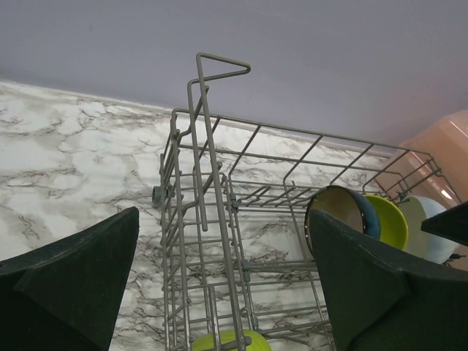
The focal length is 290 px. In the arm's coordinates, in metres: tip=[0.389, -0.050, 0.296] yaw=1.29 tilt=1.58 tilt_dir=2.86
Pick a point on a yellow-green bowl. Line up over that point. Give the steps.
Yellow-green bowl: pixel (393, 226)
Spot straight below the gripper: (149, 333)
Error right in the image ≈ 0.322 m
Error up in the image ≈ 0.145 m
Image right, in the arm's axes = (cos(yaw), sin(yaw)) = (cos(1.29), sin(1.29)) = (0.277, 0.961)
Image up, in the arm's axes = (-sin(yaw), cos(yaw)) = (-0.961, 0.277)
Move = error right × image right + error up × image up = 0.322 × (0.277, 0.961) + 0.145 × (-0.961, 0.277) = (-0.050, 0.350) m
Goal = tip + move = (0.389, -0.050) + (-0.050, 0.350) = (0.339, 0.300) m
Length of the move = √((-0.050)² + 0.350²) = 0.354 m
Lined up before moving (within 0.02 m)? 0.354 ≥ 0.02, so no
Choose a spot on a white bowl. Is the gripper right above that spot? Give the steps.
White bowl: pixel (425, 245)
Spot straight below the gripper: (149, 333)
Error right in the image ≈ 0.360 m
Error up in the image ≈ 0.114 m
Image right, in the arm's axes = (cos(yaw), sin(yaw)) = (cos(1.29), sin(1.29)) = (0.277, 0.961)
Image up, in the arm's axes = (-sin(yaw), cos(yaw)) = (-0.961, 0.277)
Move = error right × image right + error up × image up = 0.360 × (0.277, 0.961) + 0.114 × (-0.961, 0.277) = (-0.010, 0.378) m
Goal = tip + move = (0.389, -0.050) + (-0.010, 0.378) = (0.379, 0.328) m
Length of the move = √((-0.010)² + 0.378²) = 0.378 m
Lined up (within 0.02 m)? 0.378 ≥ 0.02, so no
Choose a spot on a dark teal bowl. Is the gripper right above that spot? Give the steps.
Dark teal bowl: pixel (341, 202)
Spot straight below the gripper: (149, 333)
Error right in the image ≈ 0.224 m
Error up in the image ≈ 0.158 m
Image right, in the arm's axes = (cos(yaw), sin(yaw)) = (cos(1.29), sin(1.29)) = (0.277, 0.961)
Image up, in the arm's axes = (-sin(yaw), cos(yaw)) = (-0.961, 0.277)
Move = error right × image right + error up × image up = 0.224 × (0.277, 0.961) + 0.158 × (-0.961, 0.277) = (-0.090, 0.259) m
Goal = tip + move = (0.389, -0.050) + (-0.090, 0.259) = (0.299, 0.209) m
Length of the move = √((-0.090)² + 0.259²) = 0.274 m
Lined up (within 0.02 m)? 0.274 ≥ 0.02, so no
